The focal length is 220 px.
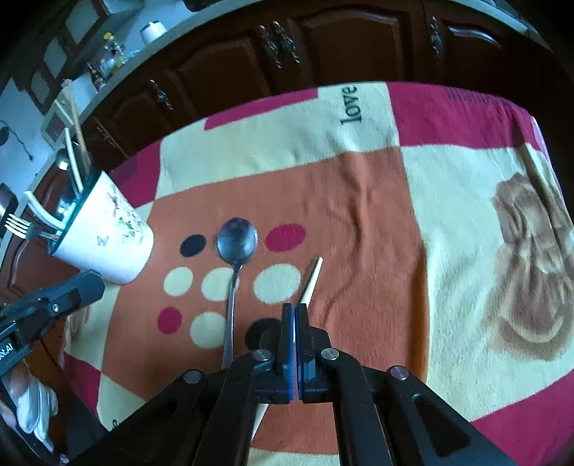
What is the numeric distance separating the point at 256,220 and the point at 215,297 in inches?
3.18

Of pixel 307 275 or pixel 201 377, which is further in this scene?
pixel 307 275

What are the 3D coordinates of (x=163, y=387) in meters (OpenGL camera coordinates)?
(-0.115, -0.121, -0.150)

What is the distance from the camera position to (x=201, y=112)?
586 mm

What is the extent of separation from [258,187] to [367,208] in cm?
11.7

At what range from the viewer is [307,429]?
11.2cm

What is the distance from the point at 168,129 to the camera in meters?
0.64

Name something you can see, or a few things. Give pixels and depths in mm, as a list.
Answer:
- chopstick (311, 279): 162 mm

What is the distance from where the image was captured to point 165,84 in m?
0.47

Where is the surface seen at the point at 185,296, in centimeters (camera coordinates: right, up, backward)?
(-9.8, -4.0, -19.0)

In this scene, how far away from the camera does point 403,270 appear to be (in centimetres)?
14.5

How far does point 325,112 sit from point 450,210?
6.61 inches

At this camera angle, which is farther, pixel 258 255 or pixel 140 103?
pixel 140 103

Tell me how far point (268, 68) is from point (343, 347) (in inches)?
26.01

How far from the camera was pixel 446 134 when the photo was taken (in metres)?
0.17

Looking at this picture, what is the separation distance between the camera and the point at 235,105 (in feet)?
1.86

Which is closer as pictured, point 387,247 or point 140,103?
point 387,247

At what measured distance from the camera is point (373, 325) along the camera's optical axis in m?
0.14
